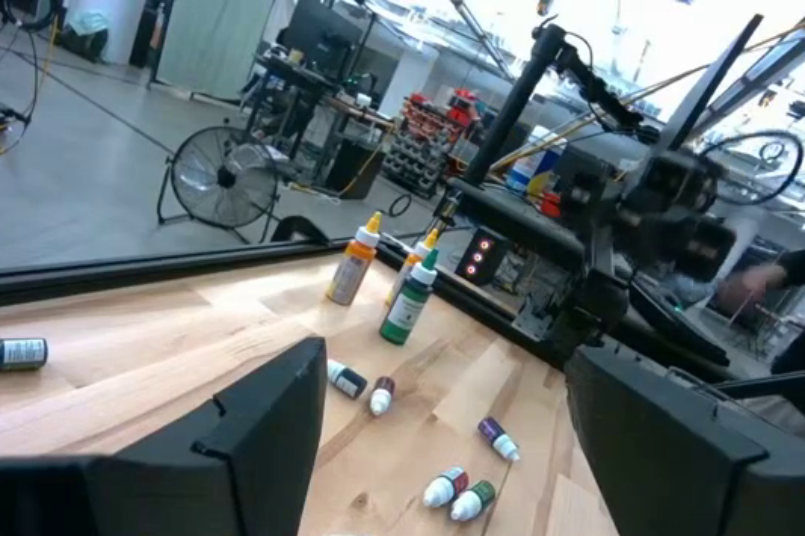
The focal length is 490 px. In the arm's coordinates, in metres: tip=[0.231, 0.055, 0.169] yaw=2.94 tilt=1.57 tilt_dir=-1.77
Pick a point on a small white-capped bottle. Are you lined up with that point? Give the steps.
Small white-capped bottle: pixel (452, 482)
Spot straight below the gripper: below the image
Gap right in the image ≈ 0.108 m
Gap up in the image ≈ 0.197 m
Image right, in the arm's axes = (cos(yaw), sin(yaw)) = (cos(2.94), sin(2.94)) = (-0.980, 0.200)
Image up, in the arm's axes = (-sin(yaw), cos(yaw)) = (-0.200, -0.980)
Move = gap right × image right + gap up × image up = 0.108 × (-0.980, 0.200) + 0.197 × (-0.200, -0.980) = (-0.145, -0.171) m
Goal = tip + move = (0.231, 0.055) + (-0.145, -0.171) = (0.086, -0.116) m
Distance to move = √((-0.145)² + (-0.171)²) = 0.224 m
Lined up (within 0.02 m)? 0.224 ≥ 0.02, so no
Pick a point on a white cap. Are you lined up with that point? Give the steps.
White cap: pixel (381, 394)
Spot straight below the gripper: below the image
Gap right in the image ≈ 0.046 m
Gap up in the image ≈ 0.279 m
Image right, in the arm's axes = (cos(yaw), sin(yaw)) = (cos(2.94), sin(2.94)) = (-0.980, 0.200)
Image up, in the arm's axes = (-sin(yaw), cos(yaw)) = (-0.200, -0.980)
Move = gap right × image right + gap up × image up = 0.046 × (-0.980, 0.200) + 0.279 × (-0.200, -0.980) = (-0.101, -0.264) m
Goal = tip + move = (0.231, 0.055) + (-0.101, -0.264) = (0.130, -0.209) m
Distance to move = √((-0.101)² + (-0.264)²) = 0.283 m
Lined up (within 0.02 m)? 0.283 ≥ 0.02, so no
